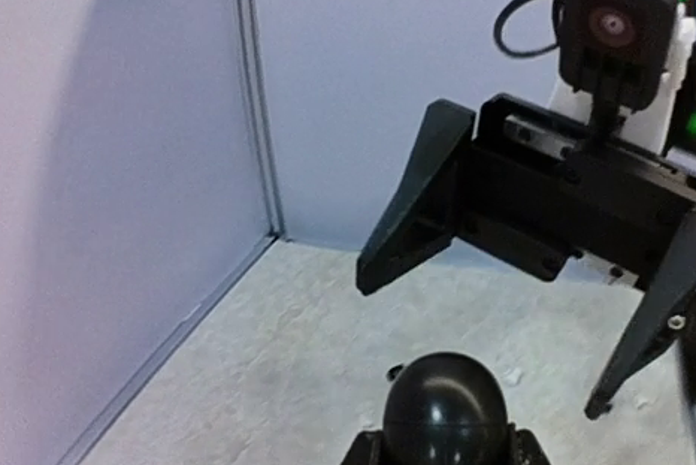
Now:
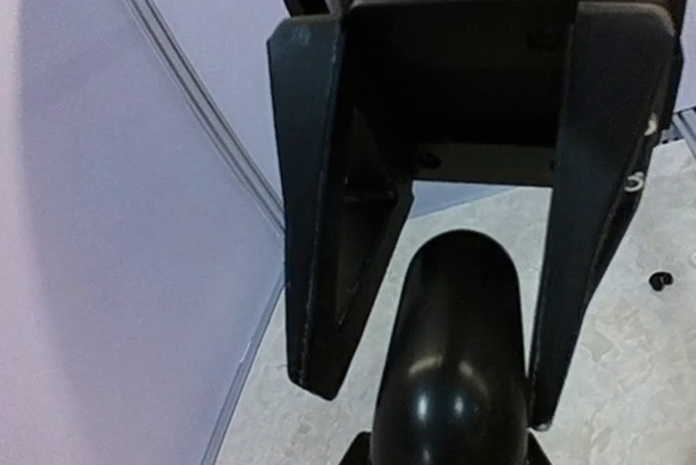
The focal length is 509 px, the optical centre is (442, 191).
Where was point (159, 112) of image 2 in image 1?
[211, 58]
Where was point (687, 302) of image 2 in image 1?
[616, 434]
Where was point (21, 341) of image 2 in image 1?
[3, 216]
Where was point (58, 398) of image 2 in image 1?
[14, 284]
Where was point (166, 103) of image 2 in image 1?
[221, 52]
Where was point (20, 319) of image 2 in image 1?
[10, 194]
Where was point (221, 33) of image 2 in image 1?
[300, 14]
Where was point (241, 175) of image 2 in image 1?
[254, 148]
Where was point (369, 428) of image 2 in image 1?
[294, 434]
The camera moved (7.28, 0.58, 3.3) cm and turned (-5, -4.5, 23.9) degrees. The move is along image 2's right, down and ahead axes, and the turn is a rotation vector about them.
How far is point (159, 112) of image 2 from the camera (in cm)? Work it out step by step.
Same point in image 1: (211, 58)
Lens distortion: too large to triangulate
Estimated depth ≈ 73.4 cm
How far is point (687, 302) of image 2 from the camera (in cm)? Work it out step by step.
Same point in image 1: (616, 434)
Lens distortion: too large to triangulate
Estimated depth ≈ 49.8 cm
